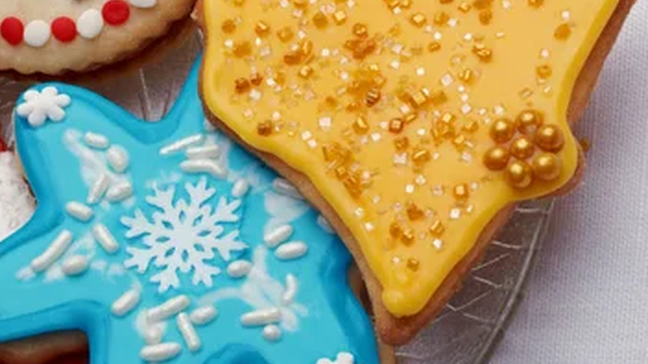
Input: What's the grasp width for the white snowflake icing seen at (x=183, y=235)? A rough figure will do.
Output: That'd be about 2 cm.
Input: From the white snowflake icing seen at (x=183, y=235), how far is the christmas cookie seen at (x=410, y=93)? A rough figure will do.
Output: ~5 cm
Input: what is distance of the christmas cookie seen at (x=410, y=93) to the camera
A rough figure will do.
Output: It's roughly 39 cm from the lens.
